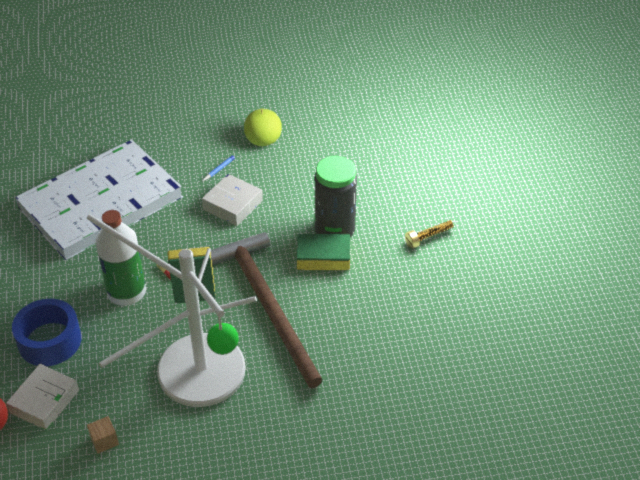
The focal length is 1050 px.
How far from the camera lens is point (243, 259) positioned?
1.807 metres

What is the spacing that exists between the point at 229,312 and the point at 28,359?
1.086 feet

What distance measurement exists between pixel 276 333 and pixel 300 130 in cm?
51.1

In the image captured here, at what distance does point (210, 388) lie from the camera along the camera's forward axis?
1.634 metres

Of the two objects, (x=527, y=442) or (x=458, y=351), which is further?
(x=458, y=351)

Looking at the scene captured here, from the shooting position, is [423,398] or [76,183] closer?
[423,398]

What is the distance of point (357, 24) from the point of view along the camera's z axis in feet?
7.627

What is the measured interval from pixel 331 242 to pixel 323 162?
14.1 centimetres

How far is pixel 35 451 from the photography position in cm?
157.3

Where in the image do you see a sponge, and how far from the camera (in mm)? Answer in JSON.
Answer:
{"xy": [323, 252], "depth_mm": 1809}

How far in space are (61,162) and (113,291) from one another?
0.387m

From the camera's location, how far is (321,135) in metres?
2.068

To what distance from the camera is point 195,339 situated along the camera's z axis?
1.598 m

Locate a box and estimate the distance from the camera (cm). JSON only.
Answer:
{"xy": [42, 396], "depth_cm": 160.7}

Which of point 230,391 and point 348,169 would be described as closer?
point 230,391

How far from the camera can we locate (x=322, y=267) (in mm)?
1816

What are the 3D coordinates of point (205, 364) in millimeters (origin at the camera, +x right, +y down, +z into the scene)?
(-180, 195, 1651)

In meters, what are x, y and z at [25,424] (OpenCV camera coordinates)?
(-0.450, 0.282, 1.606)

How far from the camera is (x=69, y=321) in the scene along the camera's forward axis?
1.683m
